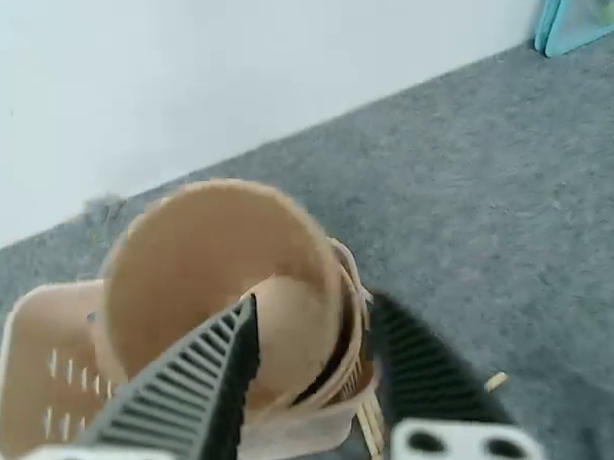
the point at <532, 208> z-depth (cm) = 39.4
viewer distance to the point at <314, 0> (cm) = 38.0
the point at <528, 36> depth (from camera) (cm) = 52.6
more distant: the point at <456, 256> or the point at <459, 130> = point at <459, 130>
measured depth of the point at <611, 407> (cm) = 31.2
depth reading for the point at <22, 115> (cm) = 35.0
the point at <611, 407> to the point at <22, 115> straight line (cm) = 47.1
